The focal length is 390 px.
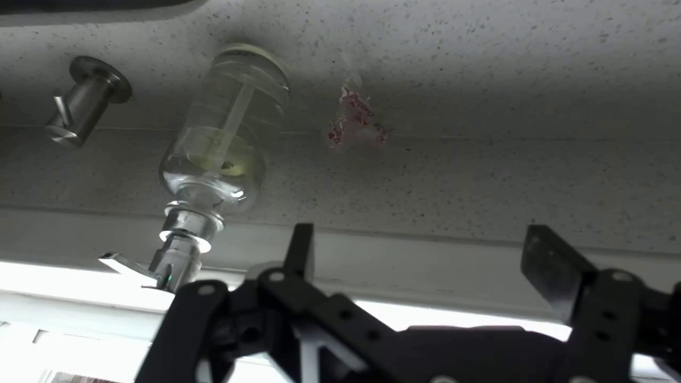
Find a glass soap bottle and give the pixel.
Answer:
(223, 132)

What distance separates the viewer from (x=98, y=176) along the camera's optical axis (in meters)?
0.400

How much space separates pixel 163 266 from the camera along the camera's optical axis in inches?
9.17

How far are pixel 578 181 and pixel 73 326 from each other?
52.0 centimetres

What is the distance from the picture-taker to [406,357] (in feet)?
0.245

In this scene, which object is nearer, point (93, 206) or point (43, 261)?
point (43, 261)

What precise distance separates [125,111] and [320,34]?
243 mm

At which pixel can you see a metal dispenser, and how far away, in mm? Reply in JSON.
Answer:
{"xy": [88, 101], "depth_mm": 344}

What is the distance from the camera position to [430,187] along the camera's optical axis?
1.095 ft

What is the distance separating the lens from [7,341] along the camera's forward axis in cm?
44.5

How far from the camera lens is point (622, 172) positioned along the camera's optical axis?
12.39 inches

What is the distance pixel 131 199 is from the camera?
37.8 centimetres

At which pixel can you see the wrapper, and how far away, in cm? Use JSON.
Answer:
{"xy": [358, 114], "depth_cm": 31.5}

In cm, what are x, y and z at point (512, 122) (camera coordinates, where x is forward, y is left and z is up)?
(33.1, -14.4, 6.0)

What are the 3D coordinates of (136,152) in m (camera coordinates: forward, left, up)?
(0.411, 0.217, 0.042)

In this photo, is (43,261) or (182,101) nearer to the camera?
(43,261)

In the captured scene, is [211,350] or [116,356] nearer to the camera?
[211,350]

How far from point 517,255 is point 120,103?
0.397 meters

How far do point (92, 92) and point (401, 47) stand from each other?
0.903ft

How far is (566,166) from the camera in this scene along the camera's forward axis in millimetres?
324
